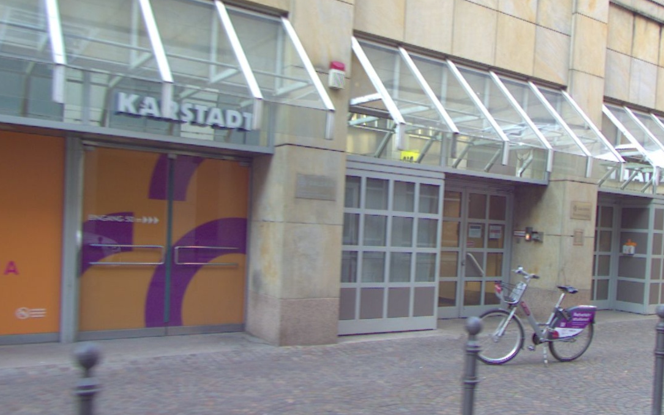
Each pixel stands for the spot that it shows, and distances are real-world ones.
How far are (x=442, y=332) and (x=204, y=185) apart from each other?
3.87 meters

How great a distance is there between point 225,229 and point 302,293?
1.43 meters

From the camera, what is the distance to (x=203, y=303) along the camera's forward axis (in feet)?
25.8

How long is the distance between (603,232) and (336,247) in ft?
23.8

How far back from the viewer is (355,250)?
8.26m

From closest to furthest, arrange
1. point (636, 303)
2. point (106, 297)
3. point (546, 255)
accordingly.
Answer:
point (106, 297) → point (546, 255) → point (636, 303)

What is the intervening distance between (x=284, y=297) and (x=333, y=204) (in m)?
1.29

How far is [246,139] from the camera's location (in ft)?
24.2

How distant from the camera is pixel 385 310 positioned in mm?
8494

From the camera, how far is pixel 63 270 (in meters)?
6.90

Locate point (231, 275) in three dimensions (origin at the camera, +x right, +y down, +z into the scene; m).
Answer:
(-1.34, 0.88, 8.08)

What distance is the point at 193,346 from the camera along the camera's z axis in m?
7.37

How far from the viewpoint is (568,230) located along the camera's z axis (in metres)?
10.1

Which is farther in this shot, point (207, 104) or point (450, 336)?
point (450, 336)

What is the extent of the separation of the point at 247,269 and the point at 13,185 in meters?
2.86

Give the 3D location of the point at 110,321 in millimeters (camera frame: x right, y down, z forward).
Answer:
(-2652, 1323, 7232)

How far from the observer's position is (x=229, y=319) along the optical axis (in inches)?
318

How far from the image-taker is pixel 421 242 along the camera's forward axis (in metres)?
9.09

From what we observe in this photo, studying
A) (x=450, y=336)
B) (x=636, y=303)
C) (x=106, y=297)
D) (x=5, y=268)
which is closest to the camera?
(x=5, y=268)

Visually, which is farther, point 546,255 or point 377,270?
point 546,255

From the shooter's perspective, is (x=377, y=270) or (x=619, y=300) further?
(x=619, y=300)

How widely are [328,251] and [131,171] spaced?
2561mm

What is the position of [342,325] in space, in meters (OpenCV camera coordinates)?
(0.14, 1.55, 8.14)
